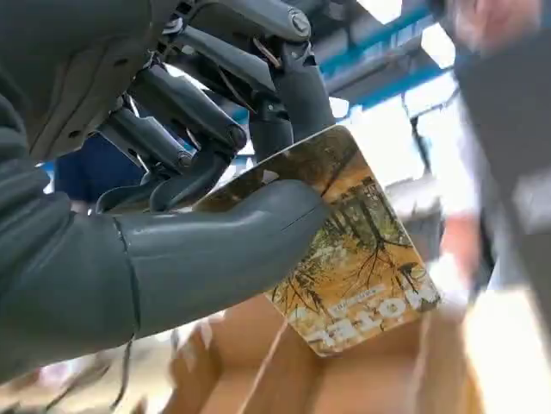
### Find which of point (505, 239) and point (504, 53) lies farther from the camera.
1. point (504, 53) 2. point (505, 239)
2

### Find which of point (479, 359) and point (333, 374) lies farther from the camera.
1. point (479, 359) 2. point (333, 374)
1

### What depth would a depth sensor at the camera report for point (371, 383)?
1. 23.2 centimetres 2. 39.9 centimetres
1

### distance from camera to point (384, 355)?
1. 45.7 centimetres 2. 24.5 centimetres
2

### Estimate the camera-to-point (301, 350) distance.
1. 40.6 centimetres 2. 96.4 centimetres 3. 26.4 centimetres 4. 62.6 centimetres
3

